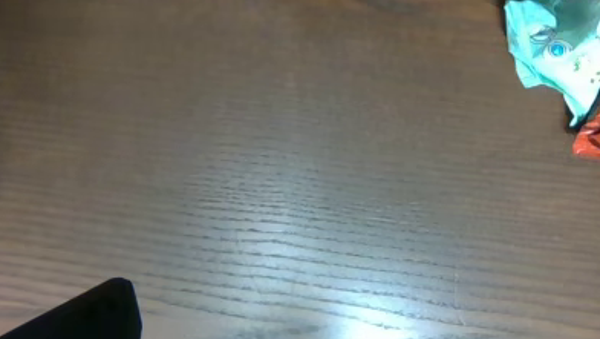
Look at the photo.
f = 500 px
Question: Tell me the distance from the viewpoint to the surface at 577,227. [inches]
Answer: 10.7 in

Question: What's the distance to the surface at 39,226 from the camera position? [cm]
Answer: 30.4 cm

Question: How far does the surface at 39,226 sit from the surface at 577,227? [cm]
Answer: 30.8 cm

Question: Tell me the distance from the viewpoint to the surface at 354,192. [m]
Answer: 0.282 m

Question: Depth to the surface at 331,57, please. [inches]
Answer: 10.6 in

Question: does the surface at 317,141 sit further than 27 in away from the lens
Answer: No

